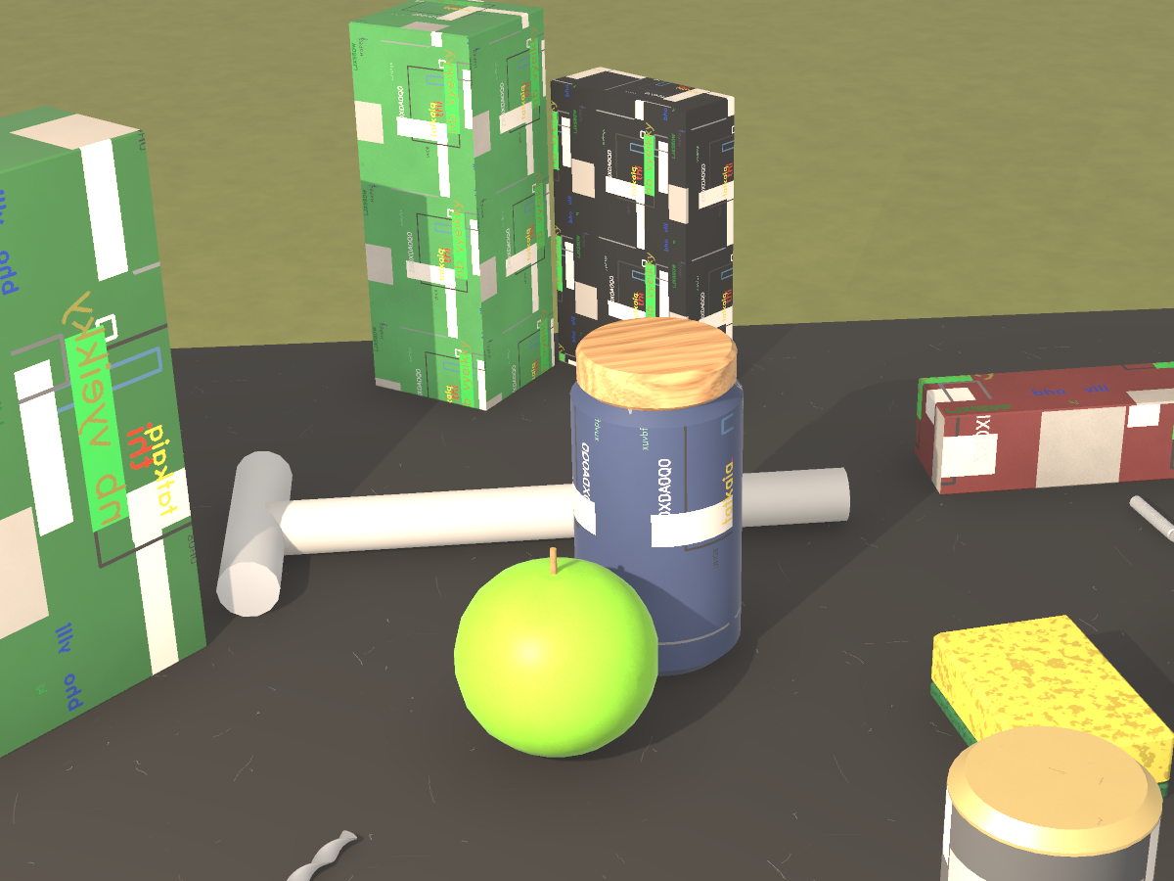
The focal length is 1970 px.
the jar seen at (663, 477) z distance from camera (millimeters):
747
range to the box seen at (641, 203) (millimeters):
1005
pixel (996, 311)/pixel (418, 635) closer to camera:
pixel (418, 635)
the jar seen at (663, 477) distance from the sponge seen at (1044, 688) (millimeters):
161
